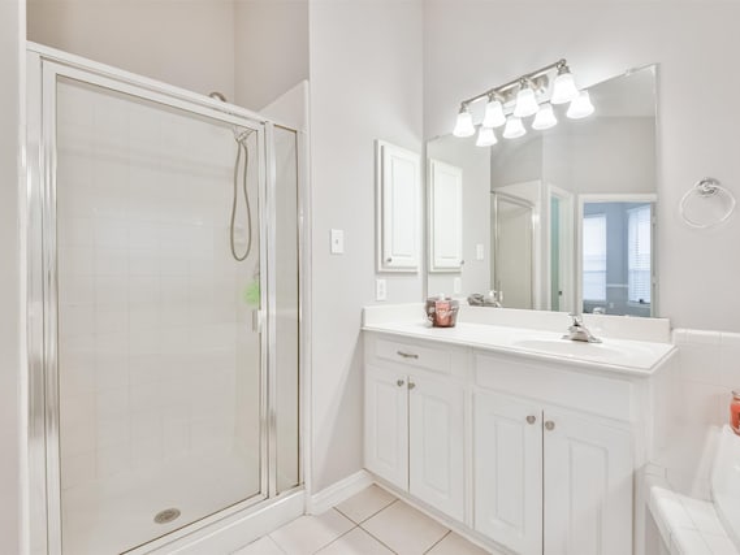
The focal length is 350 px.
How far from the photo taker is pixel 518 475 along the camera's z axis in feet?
4.10

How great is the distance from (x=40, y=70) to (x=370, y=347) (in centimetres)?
163

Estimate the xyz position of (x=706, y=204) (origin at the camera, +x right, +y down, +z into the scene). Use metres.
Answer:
(1.25, -0.27, 1.27)

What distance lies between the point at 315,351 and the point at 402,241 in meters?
0.82

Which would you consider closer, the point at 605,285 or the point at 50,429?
the point at 50,429

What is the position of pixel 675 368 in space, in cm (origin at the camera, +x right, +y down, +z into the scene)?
(114, 34, 128)

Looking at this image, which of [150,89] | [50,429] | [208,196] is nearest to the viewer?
[50,429]

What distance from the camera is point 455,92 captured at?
2101 mm

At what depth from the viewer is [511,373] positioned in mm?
1280

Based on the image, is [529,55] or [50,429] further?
[529,55]

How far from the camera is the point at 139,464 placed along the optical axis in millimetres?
1841

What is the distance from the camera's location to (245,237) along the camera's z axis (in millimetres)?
1839

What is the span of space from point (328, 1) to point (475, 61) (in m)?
0.86

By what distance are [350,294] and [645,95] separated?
1544 millimetres

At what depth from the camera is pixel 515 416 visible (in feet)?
4.15

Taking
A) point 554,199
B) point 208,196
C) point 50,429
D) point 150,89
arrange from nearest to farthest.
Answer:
point 50,429 < point 150,89 < point 554,199 < point 208,196

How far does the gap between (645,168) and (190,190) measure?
7.28ft

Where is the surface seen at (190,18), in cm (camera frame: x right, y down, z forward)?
(-112, -162, 223)

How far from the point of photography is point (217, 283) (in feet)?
6.65

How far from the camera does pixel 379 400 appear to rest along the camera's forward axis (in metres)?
1.80

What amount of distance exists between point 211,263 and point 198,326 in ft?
1.25

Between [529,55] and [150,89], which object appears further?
[529,55]

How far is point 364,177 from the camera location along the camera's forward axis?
1909 mm
